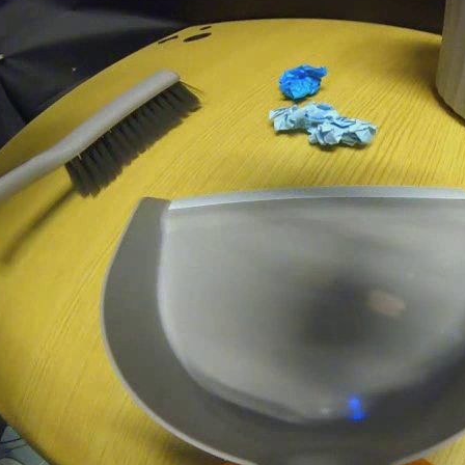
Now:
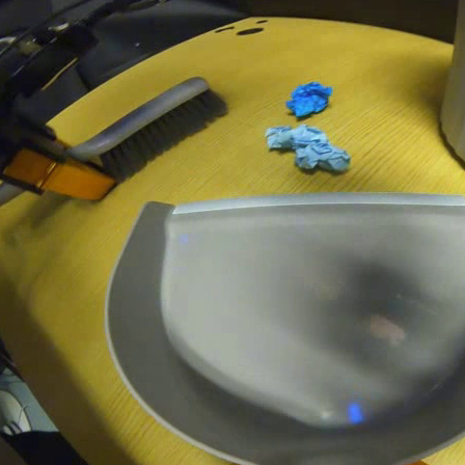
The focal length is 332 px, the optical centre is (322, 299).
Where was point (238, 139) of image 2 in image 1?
[233, 128]
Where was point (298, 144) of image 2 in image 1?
[311, 122]
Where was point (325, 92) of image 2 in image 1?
[319, 73]
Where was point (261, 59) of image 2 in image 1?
[223, 56]
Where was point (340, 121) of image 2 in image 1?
[340, 100]
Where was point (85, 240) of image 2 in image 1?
[73, 261]
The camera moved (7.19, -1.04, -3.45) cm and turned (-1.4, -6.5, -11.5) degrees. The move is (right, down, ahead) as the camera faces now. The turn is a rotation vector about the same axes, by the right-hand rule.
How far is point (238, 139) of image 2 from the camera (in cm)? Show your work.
Match in image 1: (233, 128)
Lens distortion: too large to triangulate
Depth ~ 29.5 cm
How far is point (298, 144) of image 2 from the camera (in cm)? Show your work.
Match in image 1: (311, 122)
Lens distortion: too large to triangulate
Depth ~ 26.7 cm
